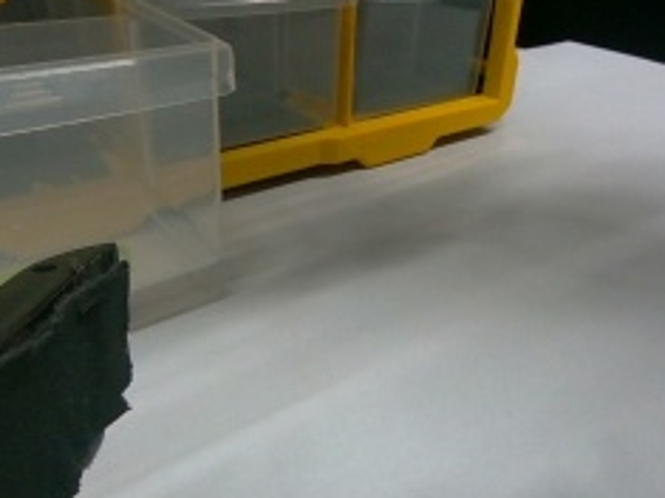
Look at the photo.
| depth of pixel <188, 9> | 10 in |
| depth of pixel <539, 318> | 9 in |
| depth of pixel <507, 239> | 12 in |
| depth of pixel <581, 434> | 7 in |
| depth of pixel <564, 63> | 23 in |
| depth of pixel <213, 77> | 7 in |
